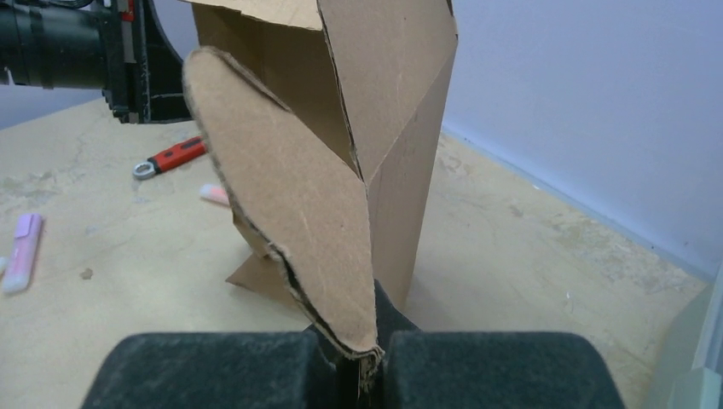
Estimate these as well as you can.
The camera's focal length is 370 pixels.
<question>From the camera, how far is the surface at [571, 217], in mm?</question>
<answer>Approximately 516 millimetres.</answer>
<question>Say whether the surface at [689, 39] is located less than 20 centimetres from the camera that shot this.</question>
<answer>No.</answer>
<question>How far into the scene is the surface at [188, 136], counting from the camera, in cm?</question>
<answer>Approximately 62.5 centimetres.</answer>
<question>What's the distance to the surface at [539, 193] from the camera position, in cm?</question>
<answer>Approximately 54.8 centimetres.</answer>
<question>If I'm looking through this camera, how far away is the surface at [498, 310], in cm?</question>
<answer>Approximately 41.8 centimetres.</answer>
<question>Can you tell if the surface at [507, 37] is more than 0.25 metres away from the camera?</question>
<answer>Yes.</answer>
